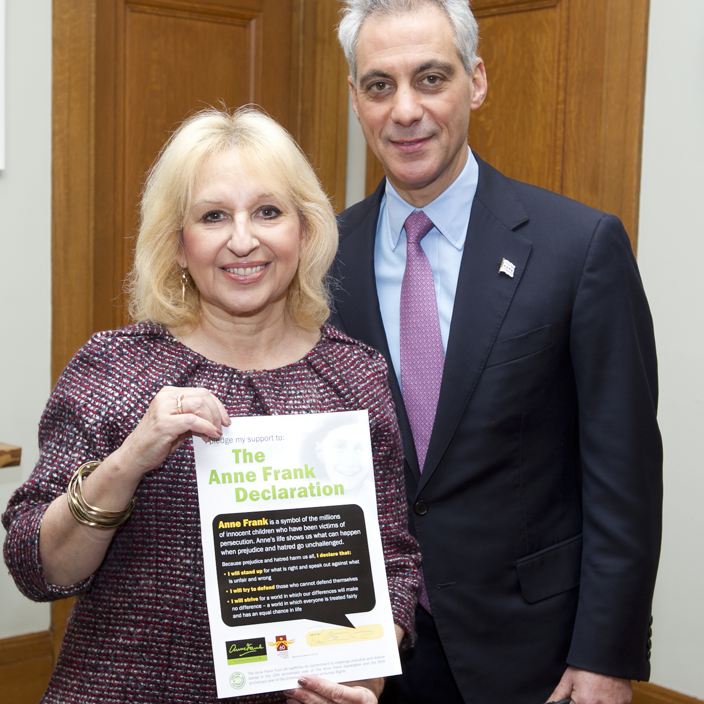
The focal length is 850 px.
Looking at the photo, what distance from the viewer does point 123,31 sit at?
3.47 metres

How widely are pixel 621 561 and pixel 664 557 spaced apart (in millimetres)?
1386

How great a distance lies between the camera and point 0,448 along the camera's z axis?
211 cm

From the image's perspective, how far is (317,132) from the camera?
13.0ft

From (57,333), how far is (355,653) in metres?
2.33

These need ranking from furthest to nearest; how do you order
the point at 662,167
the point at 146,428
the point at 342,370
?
the point at 662,167
the point at 342,370
the point at 146,428

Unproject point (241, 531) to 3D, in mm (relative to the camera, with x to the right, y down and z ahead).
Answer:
(-165, 266, 1260)

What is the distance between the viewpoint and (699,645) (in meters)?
2.82

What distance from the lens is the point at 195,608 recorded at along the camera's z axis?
51.6 inches

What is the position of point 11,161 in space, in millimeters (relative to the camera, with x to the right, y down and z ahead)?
(-1235, -691, 3070)

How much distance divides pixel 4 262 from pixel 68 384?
195 cm

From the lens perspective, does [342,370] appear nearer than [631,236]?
Yes

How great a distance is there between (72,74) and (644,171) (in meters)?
2.09

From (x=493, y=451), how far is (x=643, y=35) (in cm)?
182

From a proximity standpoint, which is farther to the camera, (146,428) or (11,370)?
(11,370)

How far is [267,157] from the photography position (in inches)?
56.3

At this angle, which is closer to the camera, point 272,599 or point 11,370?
point 272,599

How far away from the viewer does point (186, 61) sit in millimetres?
3652

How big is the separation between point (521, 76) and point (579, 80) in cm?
27

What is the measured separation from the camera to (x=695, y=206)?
8.91 ft

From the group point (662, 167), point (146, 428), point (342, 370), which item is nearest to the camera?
point (146, 428)

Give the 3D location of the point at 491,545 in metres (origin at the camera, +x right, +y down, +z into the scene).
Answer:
(0.28, 0.38, 1.67)

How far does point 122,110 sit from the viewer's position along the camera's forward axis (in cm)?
350
